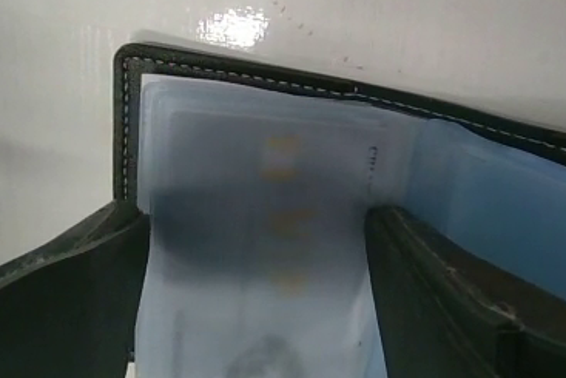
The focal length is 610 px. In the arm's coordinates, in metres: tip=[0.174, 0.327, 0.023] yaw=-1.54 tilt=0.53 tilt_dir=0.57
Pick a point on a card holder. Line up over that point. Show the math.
Card holder: at (258, 256)
Spot straight below the gripper: (257, 217)
Offset right in the picture ≈ 0.001 m
Offset up in the picture ≈ -0.011 m
Picture right, in the arm's axes = (cos(yaw), sin(yaw)) = (cos(-1.54), sin(-1.54)) = (0.031, -1.000)
Picture up, in the arm's axes = (-sin(yaw), cos(yaw)) = (1.000, 0.031)
Move = offset right * picture right + offset up * picture up = 0.001 * (0.031, -1.000) + (-0.011) * (1.000, 0.031) = (-0.011, -0.001) m
New position = tip + move = (0.174, 0.327) + (-0.011, -0.001) = (0.163, 0.326) m
Length of the move = sqrt((-0.011)^2 + (-0.001)^2) = 0.011 m
Lined up before the move (within 0.02 m)? 0.011 < 0.02, so yes
